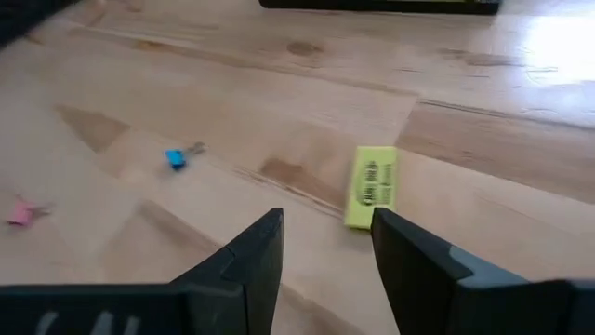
Q1. Find the real distance, not the image one, between the point at (161, 231) and the point at (328, 234). Answer in mm. A rough figure will do. Reply in plain English.
A1. I get 95 millimetres.

Q2. I'd like the distance from the camera to the point at (482, 115). Answer in mm. A rough figure will do. Reply in plain English.
A2. The point at (482, 115) sits about 162 millimetres away.

Q3. How much extra distance from the camera does the point at (399, 309) have compared with the point at (491, 270) in mm? A rough figure will do. Reply in plain English.
A3. I'd say 21 millimetres.

Q4. How far would I have to move to get from the point at (399, 309) to the point at (482, 115) in a straight line in mm? A rough figure will do. Reply in plain English.
A4. approx 125 millimetres

Q5. What is the distance between the camera and the point at (328, 234) in mm? A rough figure will do. Reply in plain English.
A5. Estimated at 144 millimetres.

Q6. depth check: the point at (161, 231) beyond the point at (281, 59)? True or false?
A6. false

